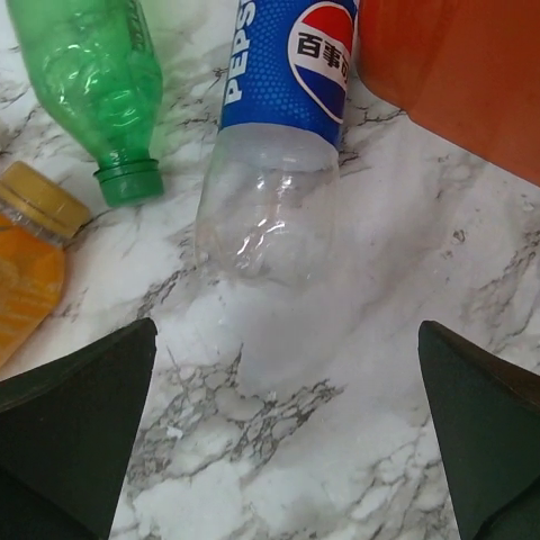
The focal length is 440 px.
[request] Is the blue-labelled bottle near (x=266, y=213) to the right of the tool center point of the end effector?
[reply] No
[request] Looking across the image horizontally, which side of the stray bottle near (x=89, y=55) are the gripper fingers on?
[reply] Right
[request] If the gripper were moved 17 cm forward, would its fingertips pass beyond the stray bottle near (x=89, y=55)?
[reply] Yes
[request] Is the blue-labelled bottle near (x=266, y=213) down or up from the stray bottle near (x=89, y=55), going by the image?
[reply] Down
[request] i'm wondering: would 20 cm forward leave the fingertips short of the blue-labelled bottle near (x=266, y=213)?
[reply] No
